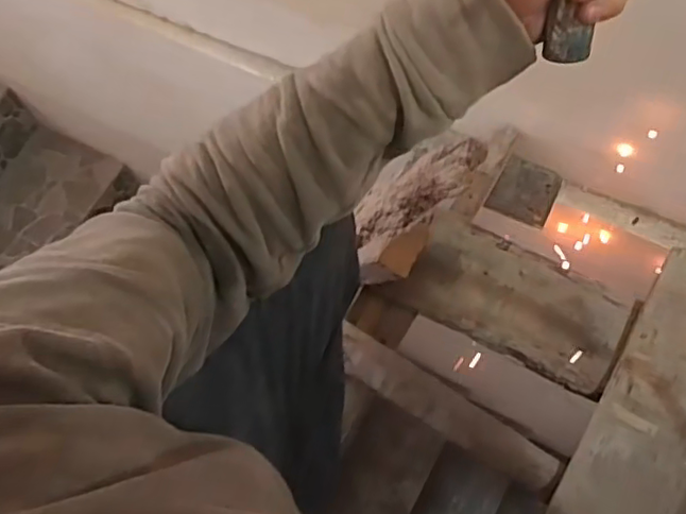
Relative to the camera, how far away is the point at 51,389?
0.766 feet

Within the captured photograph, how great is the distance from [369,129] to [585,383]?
51.5 centimetres

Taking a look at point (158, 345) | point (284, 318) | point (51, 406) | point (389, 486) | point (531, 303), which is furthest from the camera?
point (389, 486)

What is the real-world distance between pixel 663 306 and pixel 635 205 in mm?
198

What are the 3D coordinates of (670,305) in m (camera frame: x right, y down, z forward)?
(0.389, 0.058, 0.740)

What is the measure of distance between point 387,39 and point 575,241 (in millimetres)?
692

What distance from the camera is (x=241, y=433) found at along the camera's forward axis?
0.456 meters

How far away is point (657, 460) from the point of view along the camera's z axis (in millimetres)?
687

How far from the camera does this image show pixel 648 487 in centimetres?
68.0

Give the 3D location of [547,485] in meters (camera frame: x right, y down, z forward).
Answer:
(0.226, 0.253, 0.702)

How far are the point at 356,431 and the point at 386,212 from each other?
179.9 centimetres

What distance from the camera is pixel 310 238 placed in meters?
0.410

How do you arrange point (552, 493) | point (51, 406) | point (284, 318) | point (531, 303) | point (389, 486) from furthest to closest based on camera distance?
1. point (389, 486)
2. point (531, 303)
3. point (552, 493)
4. point (284, 318)
5. point (51, 406)

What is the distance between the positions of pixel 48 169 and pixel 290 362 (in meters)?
2.009

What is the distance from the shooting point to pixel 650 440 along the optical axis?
694 mm

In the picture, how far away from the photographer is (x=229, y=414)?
1.487 feet

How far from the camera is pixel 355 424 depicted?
7.956ft

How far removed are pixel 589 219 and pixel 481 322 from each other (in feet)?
0.929

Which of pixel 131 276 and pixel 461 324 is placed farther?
pixel 461 324

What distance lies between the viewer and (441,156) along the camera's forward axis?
69.6 centimetres

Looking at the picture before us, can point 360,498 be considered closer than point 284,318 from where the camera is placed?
No

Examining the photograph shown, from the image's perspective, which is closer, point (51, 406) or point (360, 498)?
point (51, 406)

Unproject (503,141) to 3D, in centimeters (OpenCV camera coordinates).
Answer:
(22.1, -15.8, 86.3)
